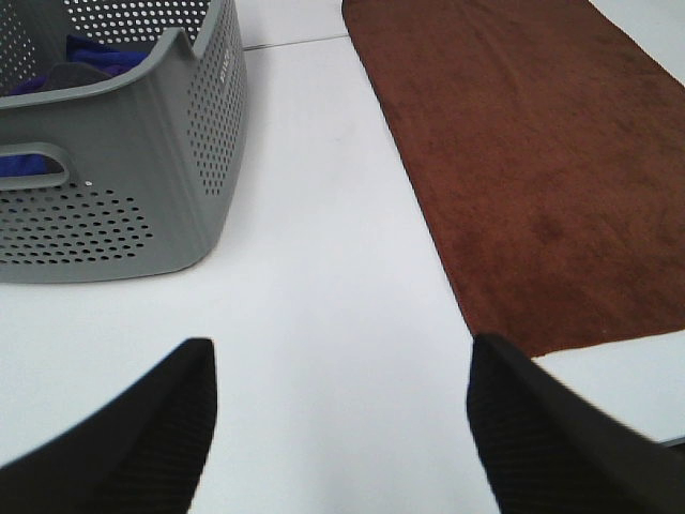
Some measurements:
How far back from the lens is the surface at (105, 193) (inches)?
14.2 in
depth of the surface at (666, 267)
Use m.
0.439 m
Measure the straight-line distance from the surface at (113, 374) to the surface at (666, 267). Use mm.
446 mm
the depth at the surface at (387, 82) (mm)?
621 mm
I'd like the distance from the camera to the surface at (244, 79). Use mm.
563 mm
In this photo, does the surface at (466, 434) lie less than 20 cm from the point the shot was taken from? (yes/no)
no
